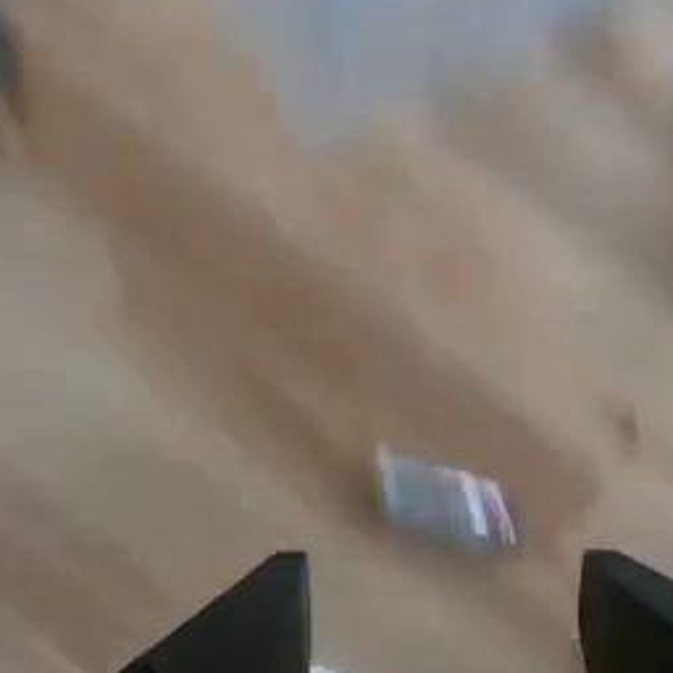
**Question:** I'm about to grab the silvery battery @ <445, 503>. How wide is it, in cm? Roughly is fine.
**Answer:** 2 centimeters

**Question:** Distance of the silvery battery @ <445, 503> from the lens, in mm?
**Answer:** 274 millimeters

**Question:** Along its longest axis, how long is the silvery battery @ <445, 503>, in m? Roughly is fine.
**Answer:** 0.05 meters

